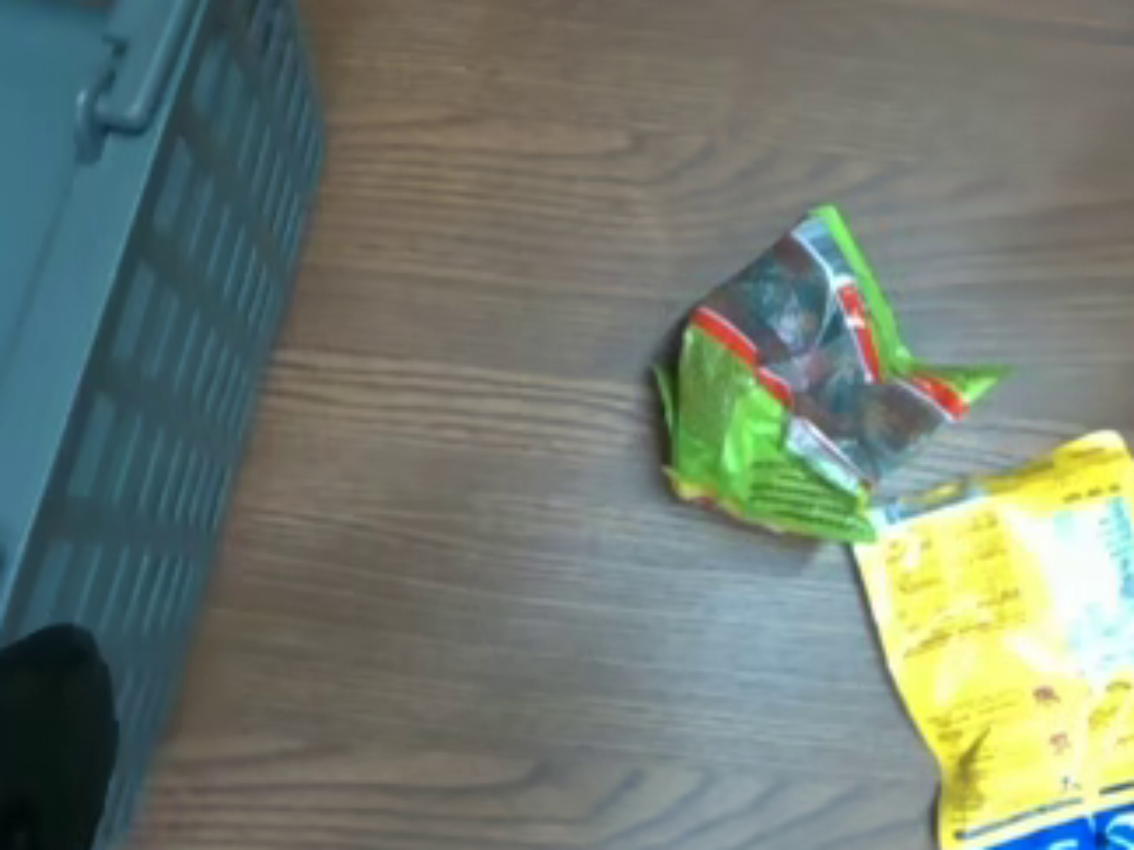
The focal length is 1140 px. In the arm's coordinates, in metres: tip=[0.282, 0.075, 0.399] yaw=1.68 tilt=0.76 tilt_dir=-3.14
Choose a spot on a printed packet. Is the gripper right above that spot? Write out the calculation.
Printed packet: at (1058, 701)
Spot straight below the gripper: (590, 652)
Offset right in the picture ≈ 0.197 m
Offset up in the picture ≈ -0.019 m
Picture right, in the arm's axes = (cos(yaw), sin(yaw)) = (cos(1.68), sin(1.68)) = (-0.109, 0.994)
Picture up, in the arm's axes = (-sin(yaw), cos(yaw)) = (-0.994, -0.109)
Move = offset right × picture right + offset up × picture up = 0.197 × (-0.109, 0.994) + (-0.019) × (-0.994, -0.109) = (-0.003, 0.198) m
New position = tip + move = (0.282, 0.075) + (-0.003, 0.198) = (0.279, 0.273) m
Length of the move = √((-0.003)² + 0.198²) = 0.198 m
Lined up (within 0.02 m)? 0.198 ≥ 0.02, so no
